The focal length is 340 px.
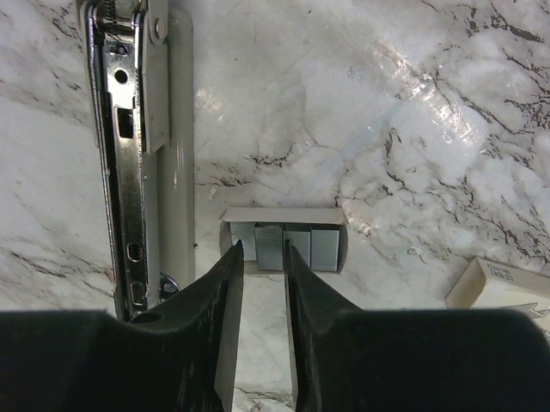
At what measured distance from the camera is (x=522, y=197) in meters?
0.15

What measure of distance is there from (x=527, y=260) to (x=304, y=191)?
0.12 m

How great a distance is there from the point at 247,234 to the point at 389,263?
75mm

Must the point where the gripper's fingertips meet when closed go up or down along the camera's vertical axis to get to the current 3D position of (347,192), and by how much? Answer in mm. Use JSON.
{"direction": "up", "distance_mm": 26}

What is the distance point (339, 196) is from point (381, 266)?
0.151ft

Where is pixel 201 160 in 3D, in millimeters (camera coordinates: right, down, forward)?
(-34, -21, 150)

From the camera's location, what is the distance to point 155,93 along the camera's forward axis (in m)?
0.12

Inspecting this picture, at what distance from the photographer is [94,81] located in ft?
0.35

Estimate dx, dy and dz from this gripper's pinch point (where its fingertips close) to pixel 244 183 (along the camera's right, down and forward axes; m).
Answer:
(-0.009, -0.031, 0.005)

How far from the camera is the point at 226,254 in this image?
129 mm

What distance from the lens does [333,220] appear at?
0.15 metres

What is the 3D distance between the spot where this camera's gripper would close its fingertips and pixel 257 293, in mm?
46

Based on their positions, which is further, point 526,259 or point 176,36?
point 526,259

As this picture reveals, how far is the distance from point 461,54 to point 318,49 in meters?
0.05

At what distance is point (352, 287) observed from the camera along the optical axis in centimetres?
18.0

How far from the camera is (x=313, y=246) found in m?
0.15

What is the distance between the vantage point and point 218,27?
124 mm

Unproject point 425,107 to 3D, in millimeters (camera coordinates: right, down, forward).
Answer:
(59, -40, 133)

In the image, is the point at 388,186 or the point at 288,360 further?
the point at 288,360

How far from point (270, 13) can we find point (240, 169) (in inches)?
2.46

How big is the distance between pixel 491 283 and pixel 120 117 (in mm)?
171

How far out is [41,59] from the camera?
13.3cm

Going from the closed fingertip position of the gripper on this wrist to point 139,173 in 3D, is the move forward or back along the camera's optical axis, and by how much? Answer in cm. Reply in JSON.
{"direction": "back", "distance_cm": 2.4}

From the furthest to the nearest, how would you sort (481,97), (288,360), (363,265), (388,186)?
(288,360), (363,265), (388,186), (481,97)

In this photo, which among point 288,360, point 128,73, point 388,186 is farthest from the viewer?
point 288,360

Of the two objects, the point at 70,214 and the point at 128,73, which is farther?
the point at 70,214

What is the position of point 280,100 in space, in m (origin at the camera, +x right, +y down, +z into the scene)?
(0.001, -0.043, 0.135)
